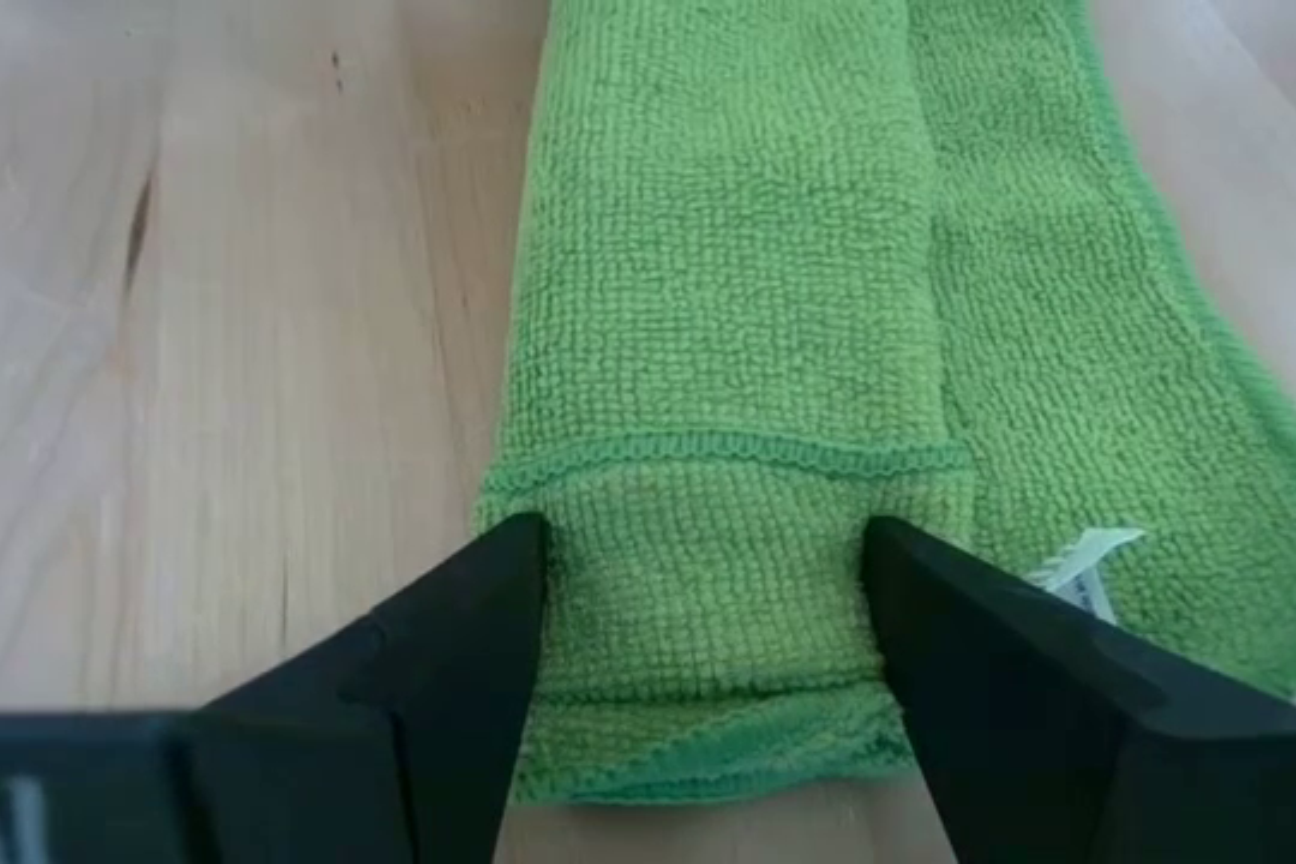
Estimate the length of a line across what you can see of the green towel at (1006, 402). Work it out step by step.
True size ≈ 12.5 cm
Endpoints: (507, 402), (1290, 402)
Size in the image = 1290 - 507 = 783 px
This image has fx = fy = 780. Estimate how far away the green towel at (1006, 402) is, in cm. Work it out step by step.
Distance from the camera = focal length × true size / size in the image = 780 × 12.5 / 783 = 12.5 cm
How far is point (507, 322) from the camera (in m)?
0.132
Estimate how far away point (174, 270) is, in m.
0.134
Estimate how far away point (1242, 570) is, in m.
0.114
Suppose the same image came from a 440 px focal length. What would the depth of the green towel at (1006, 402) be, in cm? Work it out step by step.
Distance from the camera = focal length × true size / size in the image = 440 × 12.5 / 783 = 7.0 cm
